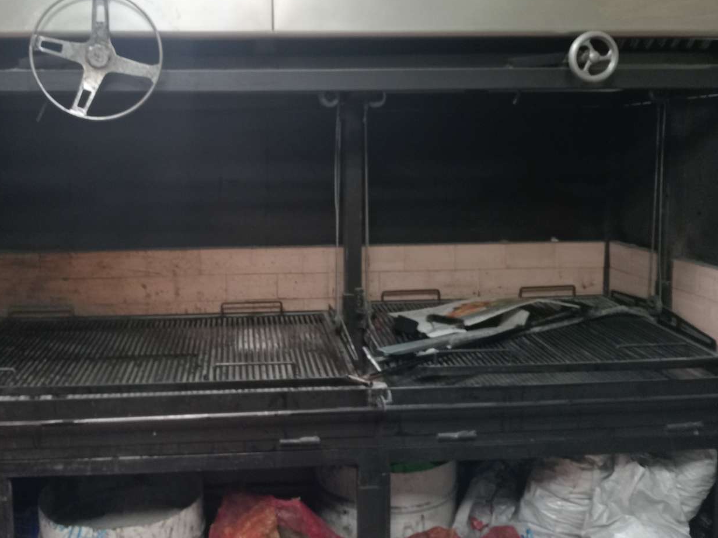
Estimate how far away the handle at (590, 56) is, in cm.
257.0
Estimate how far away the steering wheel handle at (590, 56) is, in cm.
257.0
